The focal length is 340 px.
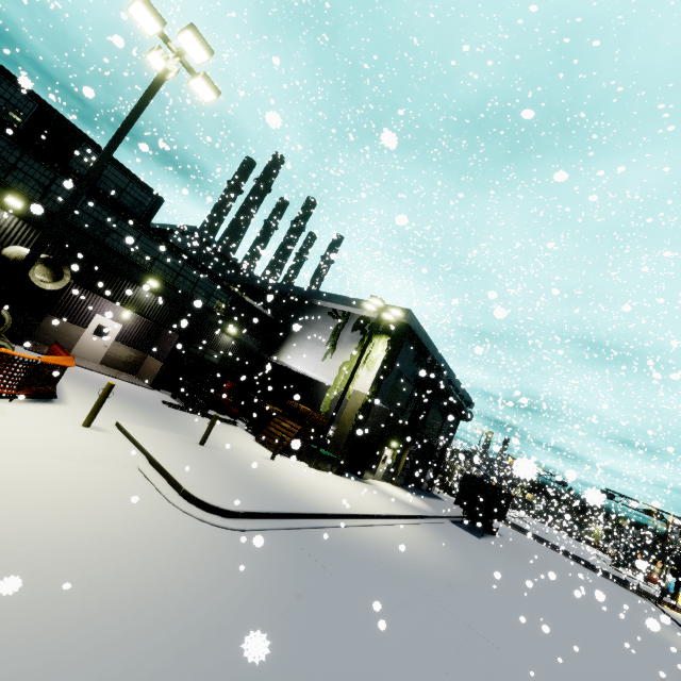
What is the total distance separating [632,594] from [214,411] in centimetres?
4412

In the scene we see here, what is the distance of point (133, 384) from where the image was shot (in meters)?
18.6

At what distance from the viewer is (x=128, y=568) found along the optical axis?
507cm

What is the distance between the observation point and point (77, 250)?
51.8 feet

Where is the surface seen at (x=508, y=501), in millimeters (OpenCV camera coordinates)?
(15150, 14573, 30781)

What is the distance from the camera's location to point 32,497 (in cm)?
563

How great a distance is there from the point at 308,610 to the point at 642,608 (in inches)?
1436

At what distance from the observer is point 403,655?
6152mm

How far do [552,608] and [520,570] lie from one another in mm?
5005

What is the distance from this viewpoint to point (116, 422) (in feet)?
35.0

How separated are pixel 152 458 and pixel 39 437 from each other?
2.48 metres

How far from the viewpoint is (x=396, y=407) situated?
2533 cm

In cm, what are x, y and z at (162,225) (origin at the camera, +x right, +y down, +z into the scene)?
(-2342, -1517, 4475)

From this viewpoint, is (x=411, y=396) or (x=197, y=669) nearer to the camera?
(x=197, y=669)

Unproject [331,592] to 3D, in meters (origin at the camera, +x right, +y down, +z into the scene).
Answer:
(-0.19, 5.29, 7.15)

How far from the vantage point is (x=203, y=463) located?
416 inches

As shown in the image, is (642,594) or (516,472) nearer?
(516,472)

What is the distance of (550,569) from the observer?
24.4m

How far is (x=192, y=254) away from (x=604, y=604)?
47676 mm

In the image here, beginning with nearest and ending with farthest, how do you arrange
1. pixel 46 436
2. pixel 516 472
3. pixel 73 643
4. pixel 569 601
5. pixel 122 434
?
pixel 516 472, pixel 73 643, pixel 46 436, pixel 122 434, pixel 569 601

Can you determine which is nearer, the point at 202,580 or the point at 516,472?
the point at 516,472

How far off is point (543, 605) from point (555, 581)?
9.28 m

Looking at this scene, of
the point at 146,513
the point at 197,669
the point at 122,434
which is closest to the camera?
the point at 197,669
